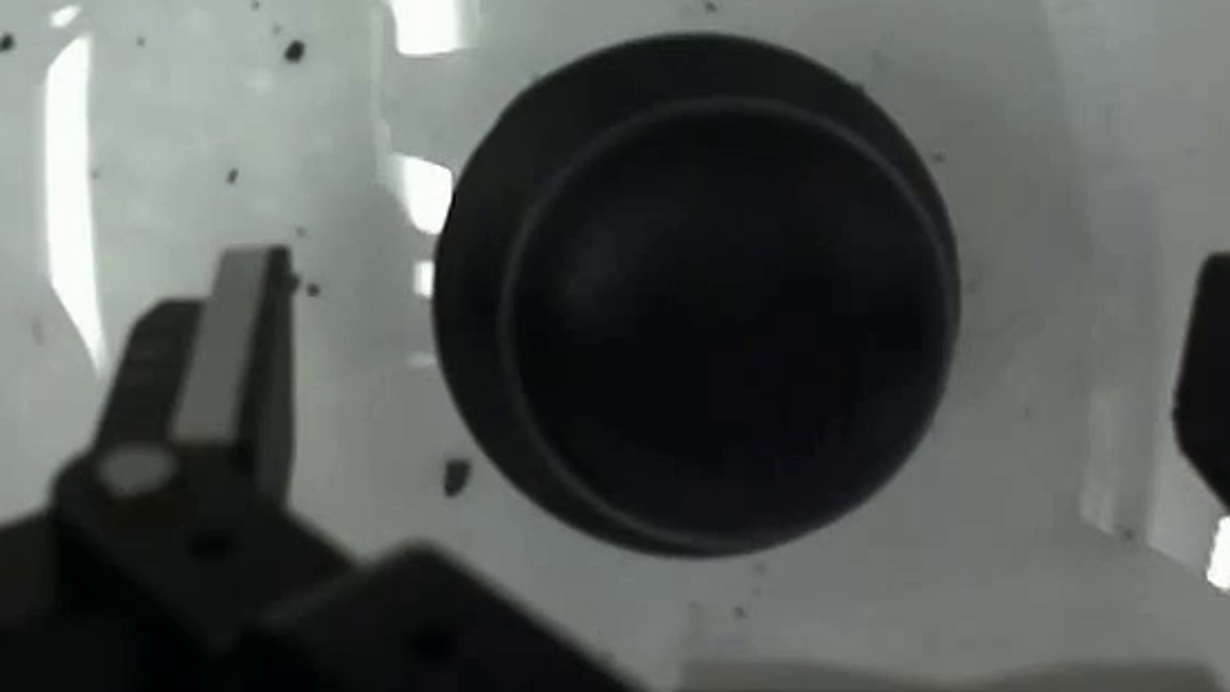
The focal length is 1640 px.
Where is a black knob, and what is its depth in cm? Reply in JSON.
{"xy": [695, 266], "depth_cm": 16.5}
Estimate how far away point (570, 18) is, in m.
0.216
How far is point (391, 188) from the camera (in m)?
0.218
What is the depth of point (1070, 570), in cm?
21.7
